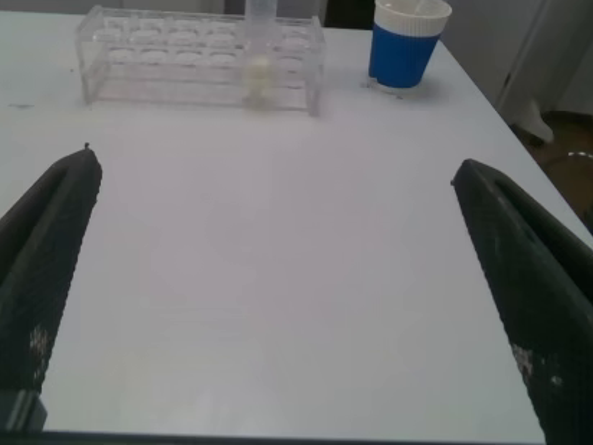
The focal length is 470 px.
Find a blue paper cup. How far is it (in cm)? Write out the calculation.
Pixel: (409, 26)
Opposite edges: (373, 37), (435, 44)
Apparent span = sqrt((435 - 373)^2 + (44 - 37)^2) = 62 px
Real span ≈ 6.3 cm
Distance = focal length * real span / apparent span = 470 * 6.3 / 62 = 47.8 cm
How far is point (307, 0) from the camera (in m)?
1.193
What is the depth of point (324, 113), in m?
0.479
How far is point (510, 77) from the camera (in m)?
1.510
